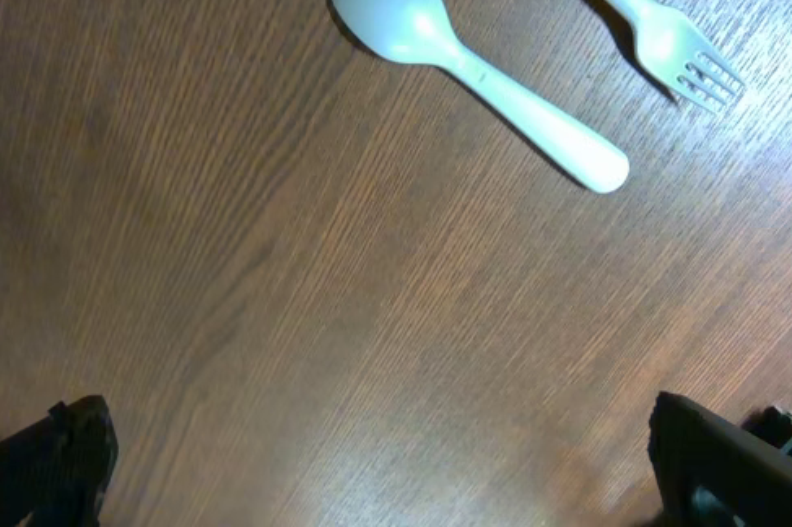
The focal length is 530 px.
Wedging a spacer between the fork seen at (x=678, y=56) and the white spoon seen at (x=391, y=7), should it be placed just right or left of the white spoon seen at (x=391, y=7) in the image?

right

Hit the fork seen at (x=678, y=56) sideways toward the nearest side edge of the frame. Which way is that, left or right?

right

